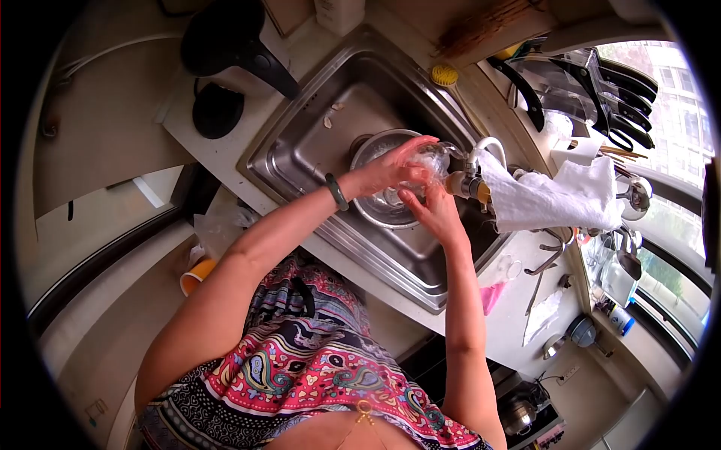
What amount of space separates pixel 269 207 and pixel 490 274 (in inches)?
25.23

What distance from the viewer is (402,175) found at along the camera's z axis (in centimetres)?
33.6

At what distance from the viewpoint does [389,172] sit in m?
0.341

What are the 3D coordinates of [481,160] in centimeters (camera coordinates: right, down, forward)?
(11.1, -5.5, 20.2)

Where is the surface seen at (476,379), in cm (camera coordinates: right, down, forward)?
(16.9, 25.3, 26.4)

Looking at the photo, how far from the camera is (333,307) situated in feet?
1.693

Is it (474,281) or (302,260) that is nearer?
(474,281)

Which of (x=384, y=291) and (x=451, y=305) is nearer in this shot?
(x=451, y=305)

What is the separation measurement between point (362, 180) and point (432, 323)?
522 mm

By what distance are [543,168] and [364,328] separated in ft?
2.175

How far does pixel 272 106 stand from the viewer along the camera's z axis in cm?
42.9

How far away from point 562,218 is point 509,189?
6.0 cm

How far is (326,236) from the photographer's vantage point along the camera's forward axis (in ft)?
1.716

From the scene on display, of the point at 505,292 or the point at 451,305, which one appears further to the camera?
the point at 505,292

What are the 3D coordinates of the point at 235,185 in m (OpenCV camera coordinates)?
(-0.303, -0.072, 0.467)

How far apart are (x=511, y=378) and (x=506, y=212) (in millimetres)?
1313

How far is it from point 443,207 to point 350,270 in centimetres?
29.7

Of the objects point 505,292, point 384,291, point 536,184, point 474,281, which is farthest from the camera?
point 505,292

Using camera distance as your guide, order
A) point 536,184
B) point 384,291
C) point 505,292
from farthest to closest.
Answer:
point 505,292
point 384,291
point 536,184

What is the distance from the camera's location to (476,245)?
597 mm

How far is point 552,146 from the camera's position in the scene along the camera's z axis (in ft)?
1.390

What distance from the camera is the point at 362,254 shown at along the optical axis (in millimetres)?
545

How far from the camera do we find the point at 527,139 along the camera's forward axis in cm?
43.8
